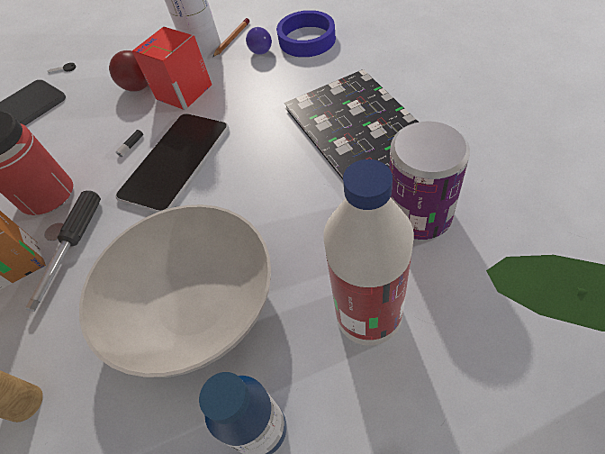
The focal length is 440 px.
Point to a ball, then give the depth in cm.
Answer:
[127,71], 63.6 cm

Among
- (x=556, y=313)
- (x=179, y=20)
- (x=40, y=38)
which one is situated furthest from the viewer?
(x=40, y=38)

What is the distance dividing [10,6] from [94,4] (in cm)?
16.7

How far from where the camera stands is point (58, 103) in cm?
68.3

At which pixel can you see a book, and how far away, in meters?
(350, 120), 0.575 meters

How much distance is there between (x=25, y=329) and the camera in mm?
472

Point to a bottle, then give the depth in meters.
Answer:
[368, 255], 0.287 meters

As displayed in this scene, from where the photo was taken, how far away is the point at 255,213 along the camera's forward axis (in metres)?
0.520

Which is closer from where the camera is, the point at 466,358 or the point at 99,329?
the point at 466,358

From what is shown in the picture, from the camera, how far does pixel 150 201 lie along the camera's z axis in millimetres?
540

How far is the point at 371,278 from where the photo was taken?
30.0 centimetres

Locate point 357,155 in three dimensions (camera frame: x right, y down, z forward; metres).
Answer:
(0.069, -0.089, 0.538)

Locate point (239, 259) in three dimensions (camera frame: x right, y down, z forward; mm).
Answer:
(-65, 35, 469)

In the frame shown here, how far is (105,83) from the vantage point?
27.62 inches

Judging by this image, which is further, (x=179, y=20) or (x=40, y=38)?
(x=40, y=38)

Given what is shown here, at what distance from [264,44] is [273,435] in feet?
1.811

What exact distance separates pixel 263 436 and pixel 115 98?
21.76 inches

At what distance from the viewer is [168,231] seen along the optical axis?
0.482m

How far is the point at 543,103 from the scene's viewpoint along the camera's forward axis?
564 mm

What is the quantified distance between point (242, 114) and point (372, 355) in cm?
38.3

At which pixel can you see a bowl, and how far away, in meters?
(176,291), 0.469 meters
